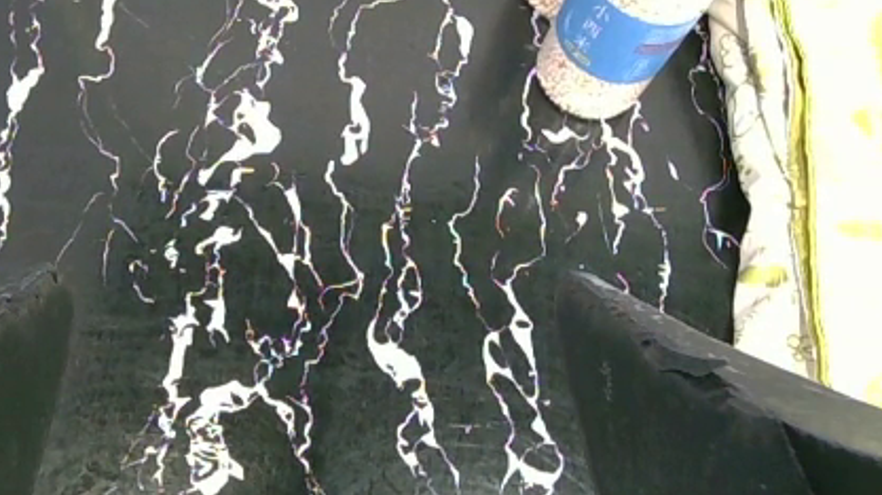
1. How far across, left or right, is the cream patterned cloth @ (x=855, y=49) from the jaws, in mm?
right by 280
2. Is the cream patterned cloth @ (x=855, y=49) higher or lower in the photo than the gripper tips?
Higher.
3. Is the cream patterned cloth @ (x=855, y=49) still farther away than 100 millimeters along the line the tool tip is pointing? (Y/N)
Y.
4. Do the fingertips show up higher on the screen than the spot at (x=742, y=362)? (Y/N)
Y.
